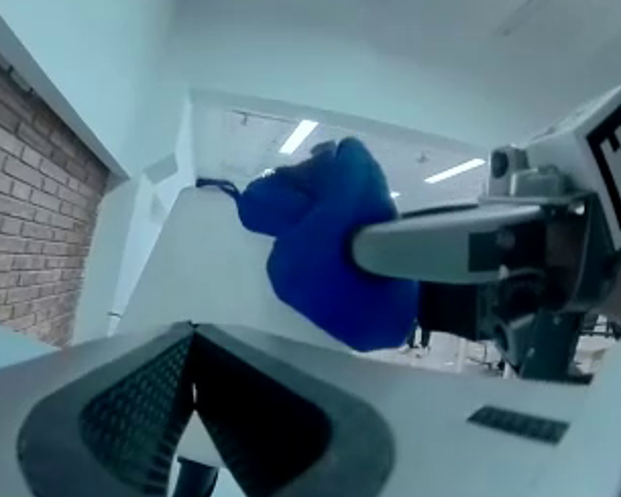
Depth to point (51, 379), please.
Approximately 5.6cm.
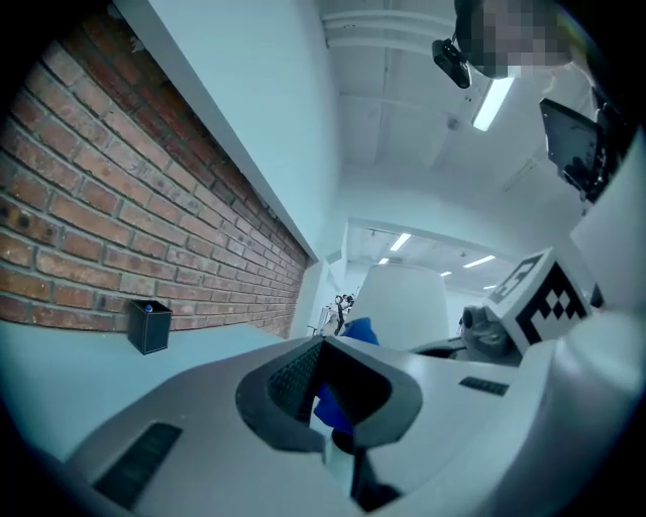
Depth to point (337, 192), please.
Approximately 208.0cm.
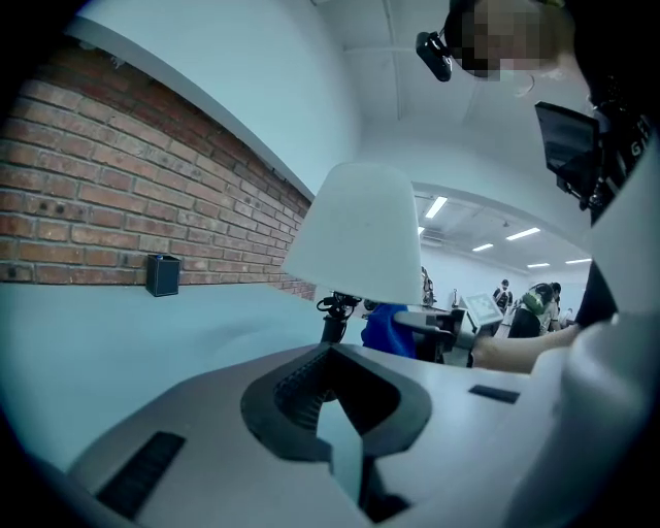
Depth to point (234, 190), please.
Approximately 63.8cm.
